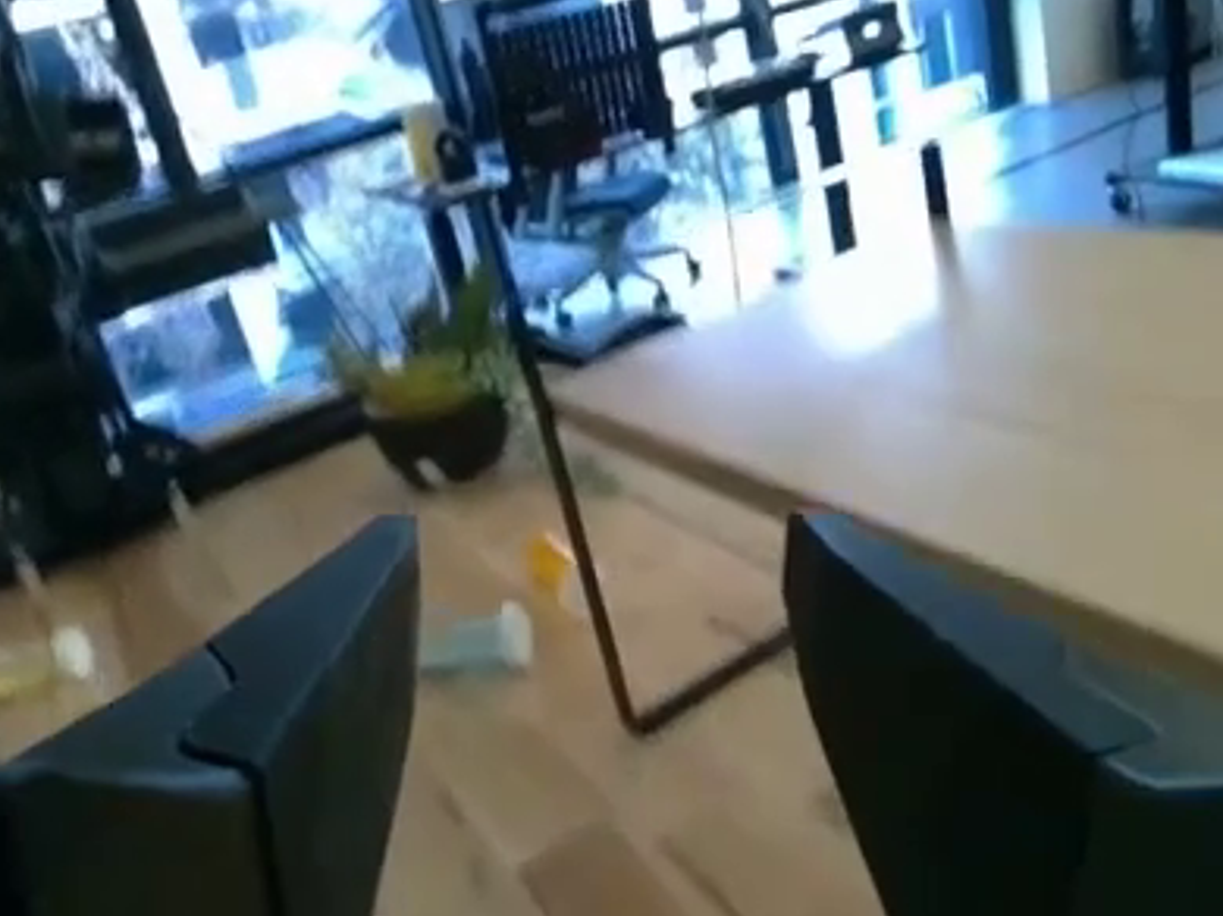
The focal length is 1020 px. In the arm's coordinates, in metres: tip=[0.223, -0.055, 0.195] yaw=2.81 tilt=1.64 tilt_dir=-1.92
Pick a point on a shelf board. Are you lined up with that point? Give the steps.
Shelf board: pixel (1130, 409)
Spot straight below the gripper: below the image
Error right in the image ≈ 0.124 m
Error up in the image ≈ 0.129 m
Image right, in the arm's axes = (cos(yaw), sin(yaw)) = (cos(2.81), sin(2.81)) = (-0.946, 0.326)
Image up, in the arm's axes = (-sin(yaw), cos(yaw)) = (-0.326, -0.946)
Move = error right × image right + error up × image up = 0.124 × (-0.946, 0.326) + 0.129 × (-0.326, -0.946) = (-0.159, -0.082) m
Goal = tip + move = (0.223, -0.055) + (-0.159, -0.082) = (0.064, -0.137) m
Distance to move = √((-0.159)² + (-0.082)²) = 0.179 m
Lined up (within 0.02 m)? 0.179 ≥ 0.02, so no
